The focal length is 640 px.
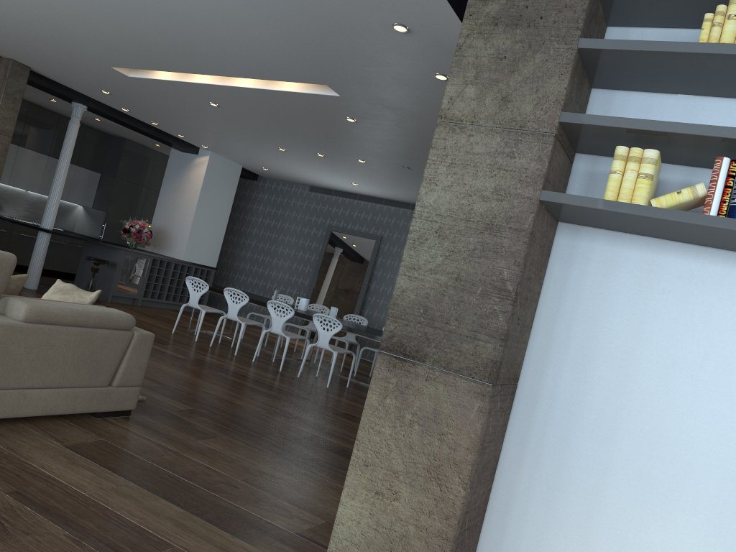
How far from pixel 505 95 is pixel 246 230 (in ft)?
36.8

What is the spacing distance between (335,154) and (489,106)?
657 centimetres

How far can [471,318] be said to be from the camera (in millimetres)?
2525

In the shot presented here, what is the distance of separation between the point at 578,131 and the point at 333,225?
9.99 meters

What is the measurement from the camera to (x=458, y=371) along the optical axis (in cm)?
252

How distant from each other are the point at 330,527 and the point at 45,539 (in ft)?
4.50

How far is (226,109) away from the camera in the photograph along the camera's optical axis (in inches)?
315

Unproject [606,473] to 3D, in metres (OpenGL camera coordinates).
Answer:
(0.98, -0.81, -2.60)

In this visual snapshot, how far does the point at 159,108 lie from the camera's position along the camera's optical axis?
353 inches

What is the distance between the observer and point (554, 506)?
2.67 metres

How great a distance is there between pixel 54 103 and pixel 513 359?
34.7ft

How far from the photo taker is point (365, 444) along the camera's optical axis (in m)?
2.66

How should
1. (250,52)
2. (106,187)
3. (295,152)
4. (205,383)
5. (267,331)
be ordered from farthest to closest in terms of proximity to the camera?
(106,187)
(295,152)
(267,331)
(205,383)
(250,52)

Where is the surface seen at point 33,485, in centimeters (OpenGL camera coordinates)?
(-152, -95, -290)

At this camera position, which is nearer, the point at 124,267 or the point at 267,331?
the point at 267,331

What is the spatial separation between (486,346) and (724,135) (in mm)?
1123

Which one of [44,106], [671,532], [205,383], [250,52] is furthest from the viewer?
[44,106]

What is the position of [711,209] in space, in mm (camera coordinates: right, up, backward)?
(1205, 233, -2238)

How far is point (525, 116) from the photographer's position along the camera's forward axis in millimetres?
2539

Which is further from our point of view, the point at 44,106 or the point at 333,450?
the point at 44,106

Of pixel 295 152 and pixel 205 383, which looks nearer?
pixel 205 383

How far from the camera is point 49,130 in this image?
11.7 meters

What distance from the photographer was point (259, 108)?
24.7 feet
